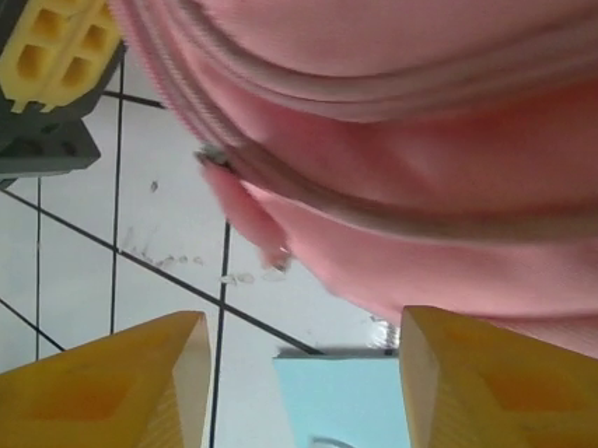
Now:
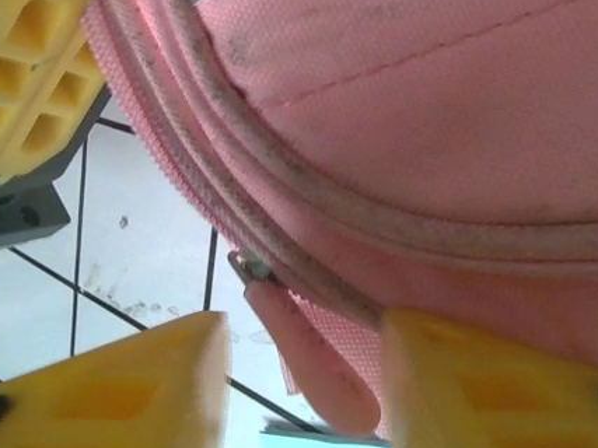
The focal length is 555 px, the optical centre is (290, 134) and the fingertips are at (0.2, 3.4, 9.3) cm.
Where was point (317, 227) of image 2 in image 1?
[256, 108]
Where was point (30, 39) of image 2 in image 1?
out of view
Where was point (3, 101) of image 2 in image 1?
[47, 43]
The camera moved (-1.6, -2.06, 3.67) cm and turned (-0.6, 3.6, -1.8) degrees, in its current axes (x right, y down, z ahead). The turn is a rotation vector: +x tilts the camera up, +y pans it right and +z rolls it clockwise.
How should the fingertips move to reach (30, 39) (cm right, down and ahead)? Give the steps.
Match in image 1: out of view, so can't triangulate
Depth ≈ 10.2 cm
Right of the camera = (x − centre x) × depth / focal length = (30 − 290) × 10.2 / 555 = -4.8 cm
Down from the camera = (y − centre y) × depth / focal length = (39 − 134) × 10.2 / 555 = -1.7 cm
From the fingertips = (right, down, depth) − fingertips = (-4.8, -1.7, 10.2) − (0.2, 3.4, 9.3) = (-5.0, -5.1, 0.9) cm
Between the fingers? no
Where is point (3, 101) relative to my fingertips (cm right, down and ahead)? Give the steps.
Match in image 1: (47, 43)
Lens distortion: small
With the camera's turn undone = (47, 43) rotated by (0.6, -3.6, 1.8) degrees = (7, 26)
Shift in y = 26 − 101 = -75 px
Pixels from centre = 26 − 134 = -108 px
Depth = (focal length × move down − pixels from centre × move ahead) / shift = (555 × (-2.06) − (-108) × 3.67) / (-75) = (-1143.3 − (-396.36)) / (-75) = -746.94 / (-75) = 10.0 cm
Right of the camera = (x − centre x) × depth / focal length = (3 − 290) × 10.0 / 555 = -5.2 cm
Down from the camera = (y − centre y) × depth / focal length = (101 − 134) × 10.0 / 555 = -0.6 cm
From the fingertips = (right, down, depth) − fingertips = (-5.2, -0.6, 10.0) − (0.2, 3.4, 9.3) = (-5.4, -4.0, 0.7) cm
Between the fingers? no
